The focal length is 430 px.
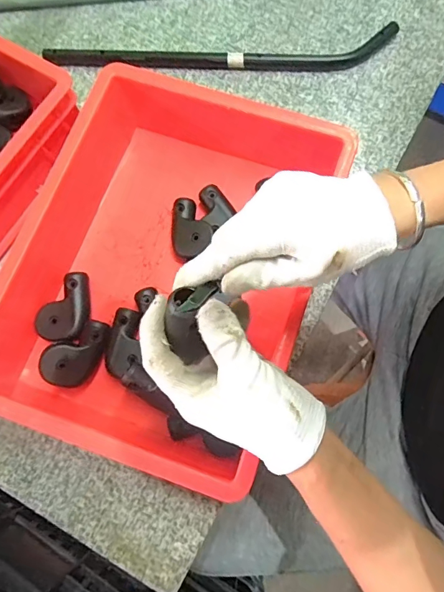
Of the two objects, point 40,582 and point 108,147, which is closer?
point 40,582

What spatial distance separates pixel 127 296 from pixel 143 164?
0.507 feet

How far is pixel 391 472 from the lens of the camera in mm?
454

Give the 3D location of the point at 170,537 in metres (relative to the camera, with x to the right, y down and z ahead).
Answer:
(-0.046, 0.222, 0.411)

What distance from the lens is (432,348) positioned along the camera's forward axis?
0.436 m

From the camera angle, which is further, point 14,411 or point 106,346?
point 106,346

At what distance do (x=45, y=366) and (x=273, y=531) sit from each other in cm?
30.2

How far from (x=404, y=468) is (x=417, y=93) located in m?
0.429

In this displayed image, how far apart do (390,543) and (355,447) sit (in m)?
0.216

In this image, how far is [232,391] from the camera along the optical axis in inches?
10.63

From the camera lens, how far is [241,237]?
0.885 feet

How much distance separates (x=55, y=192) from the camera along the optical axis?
0.456 meters

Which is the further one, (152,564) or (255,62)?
(255,62)

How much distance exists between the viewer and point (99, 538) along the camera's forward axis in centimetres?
41.5

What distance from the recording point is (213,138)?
0.464 metres

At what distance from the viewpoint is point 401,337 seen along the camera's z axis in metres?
0.521

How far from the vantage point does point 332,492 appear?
26.7 cm

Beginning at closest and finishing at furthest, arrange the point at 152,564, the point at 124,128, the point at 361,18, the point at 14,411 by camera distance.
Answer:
the point at 14,411, the point at 152,564, the point at 124,128, the point at 361,18

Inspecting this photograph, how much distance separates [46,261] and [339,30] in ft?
1.463

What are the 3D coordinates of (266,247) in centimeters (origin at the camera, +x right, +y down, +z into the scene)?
(2.8, -3.0, 26.0)

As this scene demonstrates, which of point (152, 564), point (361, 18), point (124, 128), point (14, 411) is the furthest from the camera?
point (361, 18)

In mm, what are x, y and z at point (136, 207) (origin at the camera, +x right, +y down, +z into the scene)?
(-94, -98, 483)

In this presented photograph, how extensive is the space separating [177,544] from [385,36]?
60.1 centimetres
